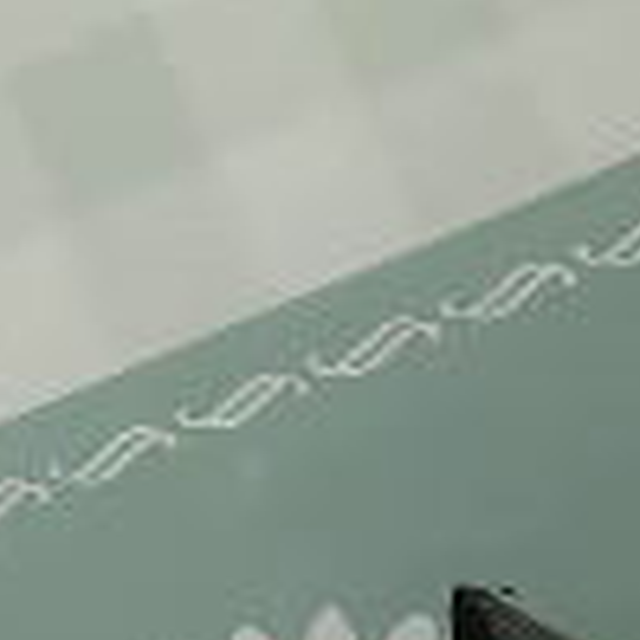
**How far off is point (526, 80) from whoever took this picture?
A. 114 centimeters
B. 66 centimeters
C. 38 centimeters**
C. 38 centimeters

**is point (423, 404) closer than 17 centimeters to the camera
A. Yes
B. No**
B. No

**please estimate depth for point (533, 468)
A. 38 centimeters
B. 67 centimeters
C. 13 centimeters
D. 22 centimeters**
A. 38 centimeters

**distance camera point (9, 190)
A. 174 centimeters
B. 105 centimeters
C. 38 centimeters
D. 63 centimeters**
C. 38 centimeters

**Please tell me the depth of point (61, 16) as seen from the camera.
A. 13 centimeters
B. 7 centimeters
C. 22 centimeters
D. 38 centimeters**
D. 38 centimeters

